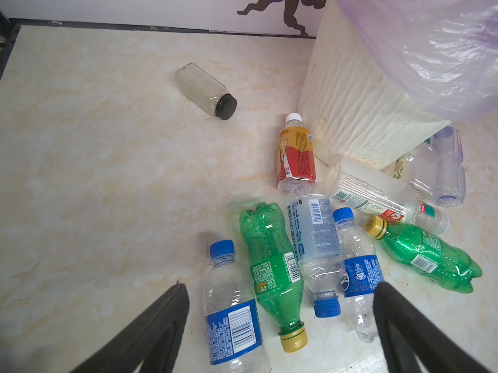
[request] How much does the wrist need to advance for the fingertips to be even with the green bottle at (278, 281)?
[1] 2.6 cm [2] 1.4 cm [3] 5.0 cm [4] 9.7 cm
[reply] 4
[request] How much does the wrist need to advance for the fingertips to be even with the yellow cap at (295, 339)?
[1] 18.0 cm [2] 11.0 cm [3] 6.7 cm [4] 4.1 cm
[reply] 3
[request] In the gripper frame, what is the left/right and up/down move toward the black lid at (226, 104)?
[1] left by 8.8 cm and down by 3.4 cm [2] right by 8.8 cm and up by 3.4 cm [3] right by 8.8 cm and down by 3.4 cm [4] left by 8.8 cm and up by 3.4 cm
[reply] 4
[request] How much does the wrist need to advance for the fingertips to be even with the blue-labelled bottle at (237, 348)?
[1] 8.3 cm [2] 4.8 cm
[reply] 2
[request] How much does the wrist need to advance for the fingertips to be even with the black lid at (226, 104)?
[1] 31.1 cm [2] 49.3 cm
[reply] 1
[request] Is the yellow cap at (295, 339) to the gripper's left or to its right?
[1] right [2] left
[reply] 1
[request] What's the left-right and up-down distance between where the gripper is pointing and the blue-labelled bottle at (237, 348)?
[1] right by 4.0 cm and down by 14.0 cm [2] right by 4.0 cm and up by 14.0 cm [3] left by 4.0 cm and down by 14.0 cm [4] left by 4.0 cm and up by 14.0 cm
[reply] 3
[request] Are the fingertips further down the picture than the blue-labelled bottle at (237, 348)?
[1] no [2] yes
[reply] 1
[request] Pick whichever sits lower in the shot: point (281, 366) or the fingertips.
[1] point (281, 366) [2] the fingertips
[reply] 1
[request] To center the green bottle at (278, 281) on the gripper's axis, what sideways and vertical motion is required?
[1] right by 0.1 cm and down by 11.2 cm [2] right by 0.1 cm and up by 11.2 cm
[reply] 1
